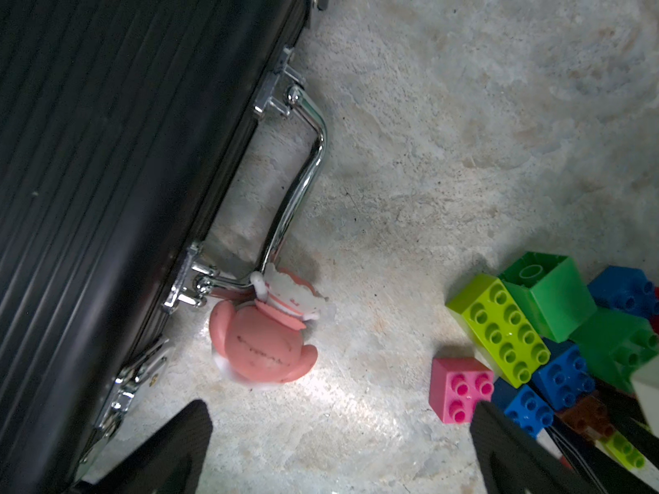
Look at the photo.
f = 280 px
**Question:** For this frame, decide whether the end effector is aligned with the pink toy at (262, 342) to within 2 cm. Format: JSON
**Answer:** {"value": false}

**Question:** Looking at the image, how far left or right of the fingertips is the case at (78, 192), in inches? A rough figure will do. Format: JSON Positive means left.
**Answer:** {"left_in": 3}

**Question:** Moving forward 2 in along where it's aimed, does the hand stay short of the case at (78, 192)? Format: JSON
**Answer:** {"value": false}

